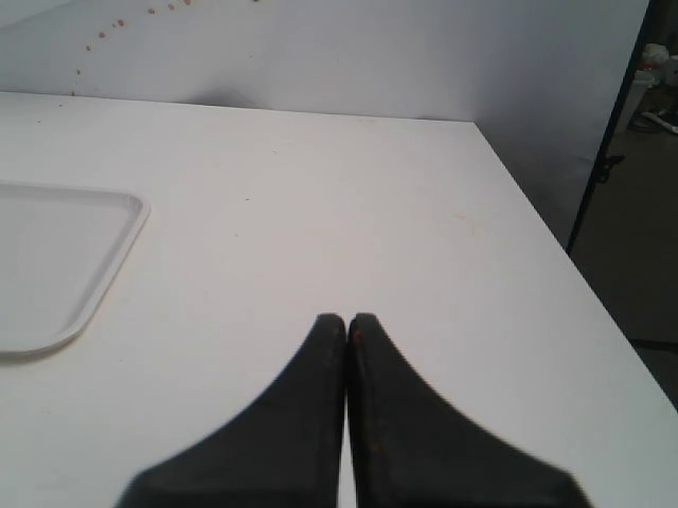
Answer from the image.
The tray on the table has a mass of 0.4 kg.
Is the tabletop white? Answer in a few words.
Yes, it is white.
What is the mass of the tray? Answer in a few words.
0.4 kg
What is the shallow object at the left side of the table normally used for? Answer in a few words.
Holding or carrying items
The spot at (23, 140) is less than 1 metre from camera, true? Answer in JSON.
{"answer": true}
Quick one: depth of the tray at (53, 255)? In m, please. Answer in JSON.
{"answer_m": 0.409}
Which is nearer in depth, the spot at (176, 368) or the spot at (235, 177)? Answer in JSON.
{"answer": "spot at (176, 368)"}
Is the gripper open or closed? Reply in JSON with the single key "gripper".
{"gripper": "closed"}
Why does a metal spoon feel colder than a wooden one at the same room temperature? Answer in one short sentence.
Metal conducts heat away from your hand faster than wood does.
